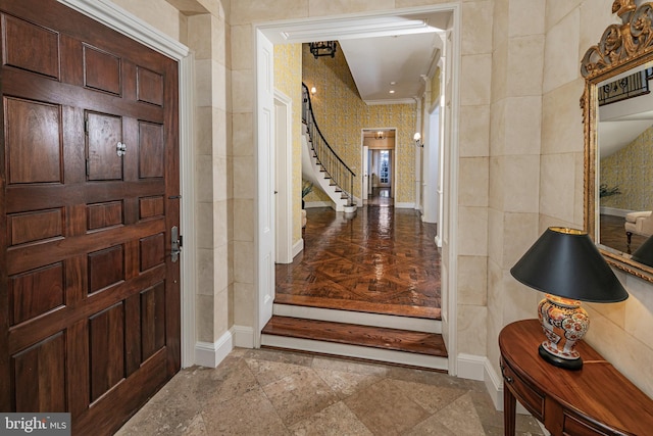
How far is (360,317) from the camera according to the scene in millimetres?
2941

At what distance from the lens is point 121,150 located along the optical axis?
6.20ft

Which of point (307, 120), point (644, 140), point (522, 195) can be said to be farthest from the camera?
point (307, 120)

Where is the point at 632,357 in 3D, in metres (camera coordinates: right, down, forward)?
(1.17, 0.53, 1.28)

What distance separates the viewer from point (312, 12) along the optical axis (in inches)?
97.1

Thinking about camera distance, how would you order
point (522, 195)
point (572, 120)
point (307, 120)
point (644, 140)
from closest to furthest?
point (644, 140) < point (572, 120) < point (522, 195) < point (307, 120)

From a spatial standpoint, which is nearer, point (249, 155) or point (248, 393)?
point (248, 393)

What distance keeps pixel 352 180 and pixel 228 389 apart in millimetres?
9033

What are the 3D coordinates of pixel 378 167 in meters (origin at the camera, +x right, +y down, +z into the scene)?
(3.04, -2.95, 19.78)

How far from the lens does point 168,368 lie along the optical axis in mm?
2377

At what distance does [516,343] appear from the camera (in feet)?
5.06

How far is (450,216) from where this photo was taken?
2400 millimetres

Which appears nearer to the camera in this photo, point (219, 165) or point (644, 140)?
point (644, 140)

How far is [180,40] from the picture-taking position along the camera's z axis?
2346mm

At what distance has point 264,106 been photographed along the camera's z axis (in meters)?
2.85

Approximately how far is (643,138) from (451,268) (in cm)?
138

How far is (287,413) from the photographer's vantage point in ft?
6.86

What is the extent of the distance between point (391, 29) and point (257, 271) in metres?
2.13

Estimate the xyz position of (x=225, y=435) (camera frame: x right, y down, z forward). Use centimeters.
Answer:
(-57, 124, 191)

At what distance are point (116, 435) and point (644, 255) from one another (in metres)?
2.66

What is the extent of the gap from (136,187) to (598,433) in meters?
2.39

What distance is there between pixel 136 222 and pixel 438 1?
2.42 metres

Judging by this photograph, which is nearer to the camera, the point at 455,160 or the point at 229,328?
the point at 455,160
